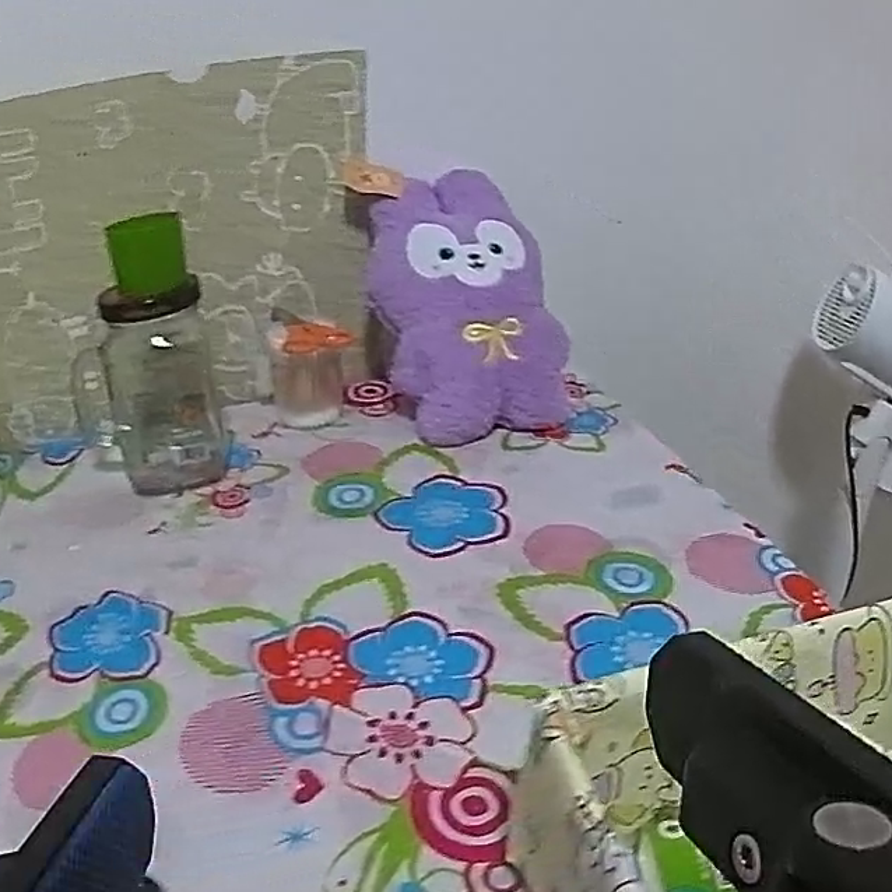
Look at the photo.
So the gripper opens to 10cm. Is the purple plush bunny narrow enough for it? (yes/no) No
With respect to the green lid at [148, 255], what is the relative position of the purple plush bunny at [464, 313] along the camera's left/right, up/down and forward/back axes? 20.2cm right, 2.1cm down, 10.4cm forward
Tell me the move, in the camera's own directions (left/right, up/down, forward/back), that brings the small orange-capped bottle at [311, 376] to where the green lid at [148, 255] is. 8.5cm left, 6.1cm up, 13.4cm back
